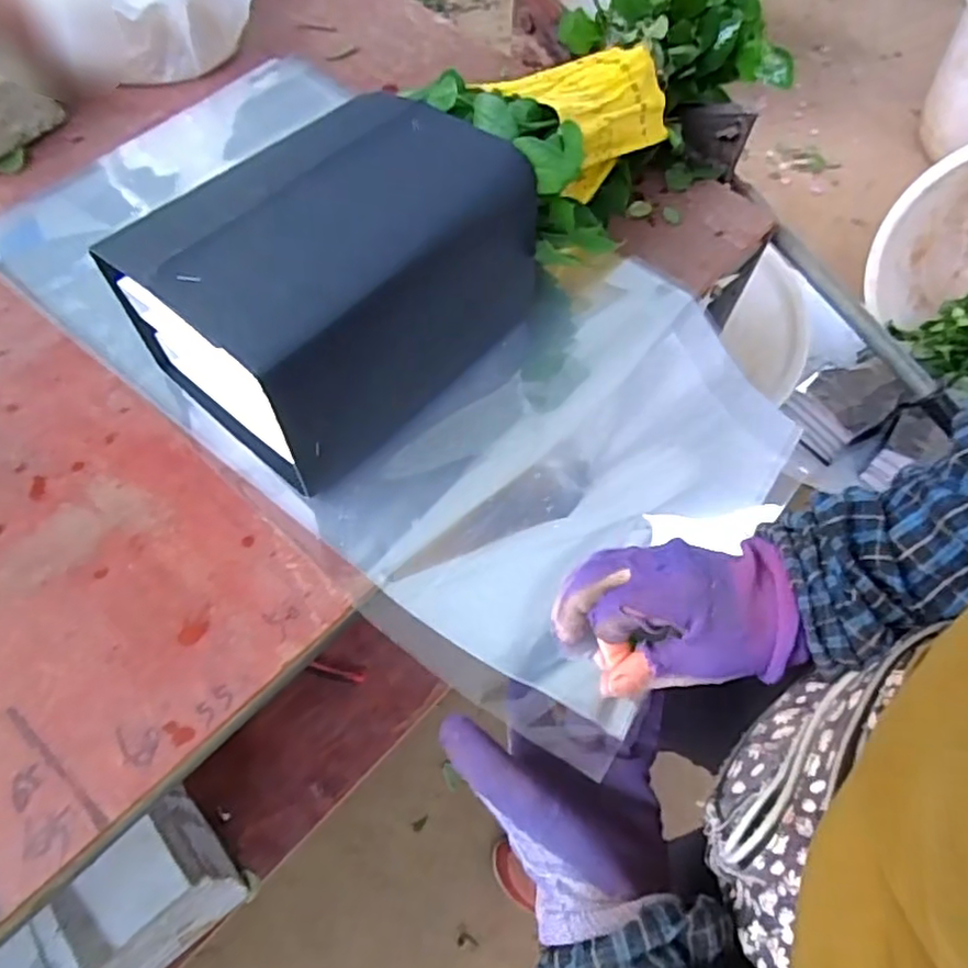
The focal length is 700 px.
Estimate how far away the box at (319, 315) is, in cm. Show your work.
Opposite edges: (175, 383), (530, 166)
Physical size ≈ 26.1 cm
Size in pixels = sqrt((530 - 175)^2 + (383 - 166)^2) = 416 px
Distance = focal length * physical size / size in pixels = 700 * 26.1 / 416 = 43.9 cm
